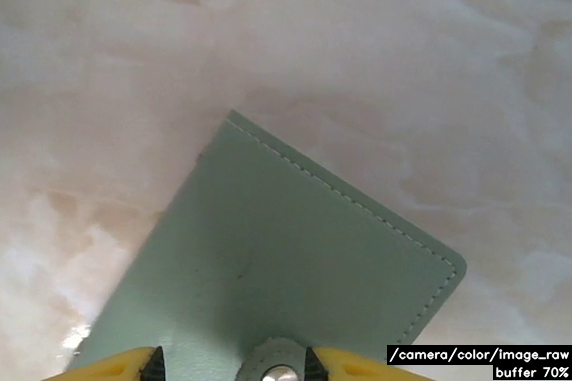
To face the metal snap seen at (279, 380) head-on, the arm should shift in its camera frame down.
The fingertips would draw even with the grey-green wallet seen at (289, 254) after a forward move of 3 centimetres.
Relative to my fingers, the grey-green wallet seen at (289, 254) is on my right.
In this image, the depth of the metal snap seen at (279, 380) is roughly 12 centimetres.
